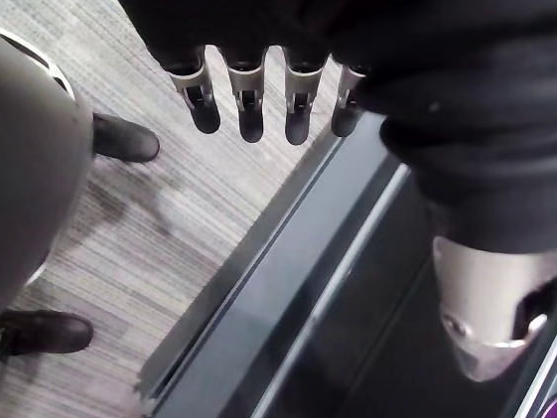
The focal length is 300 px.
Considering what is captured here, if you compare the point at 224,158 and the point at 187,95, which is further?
the point at 224,158

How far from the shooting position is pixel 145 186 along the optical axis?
56.6 centimetres

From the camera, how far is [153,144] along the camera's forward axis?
21.55 inches

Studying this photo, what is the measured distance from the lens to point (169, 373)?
1.561ft

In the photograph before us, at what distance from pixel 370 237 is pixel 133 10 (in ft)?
1.85

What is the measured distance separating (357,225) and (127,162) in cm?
44.1

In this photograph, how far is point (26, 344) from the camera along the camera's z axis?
47.9cm

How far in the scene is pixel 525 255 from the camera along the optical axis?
0.230 feet

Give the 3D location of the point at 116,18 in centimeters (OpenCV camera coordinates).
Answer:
(-27.8, -32.8, 52.7)

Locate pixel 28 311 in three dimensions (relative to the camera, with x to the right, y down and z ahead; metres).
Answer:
(-0.414, 0.170, 0.509)

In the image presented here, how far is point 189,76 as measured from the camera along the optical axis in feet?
0.40

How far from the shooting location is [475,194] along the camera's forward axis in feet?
0.21

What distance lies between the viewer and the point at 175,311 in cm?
59.5

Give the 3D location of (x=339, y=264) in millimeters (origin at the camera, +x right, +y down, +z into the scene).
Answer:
(115, 105, 567)

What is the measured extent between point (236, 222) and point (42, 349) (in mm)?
381

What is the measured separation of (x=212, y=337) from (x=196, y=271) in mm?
154

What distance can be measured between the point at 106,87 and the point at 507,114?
0.62 metres

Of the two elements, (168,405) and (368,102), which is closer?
(368,102)

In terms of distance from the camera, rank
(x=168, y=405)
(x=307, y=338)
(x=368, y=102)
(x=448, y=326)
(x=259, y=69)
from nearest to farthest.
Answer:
(x=368, y=102)
(x=448, y=326)
(x=259, y=69)
(x=168, y=405)
(x=307, y=338)

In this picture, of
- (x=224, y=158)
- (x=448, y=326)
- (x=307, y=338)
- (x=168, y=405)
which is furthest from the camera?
(x=224, y=158)

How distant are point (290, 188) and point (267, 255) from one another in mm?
164

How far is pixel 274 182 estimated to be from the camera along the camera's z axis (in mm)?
657

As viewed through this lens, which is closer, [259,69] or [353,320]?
[259,69]
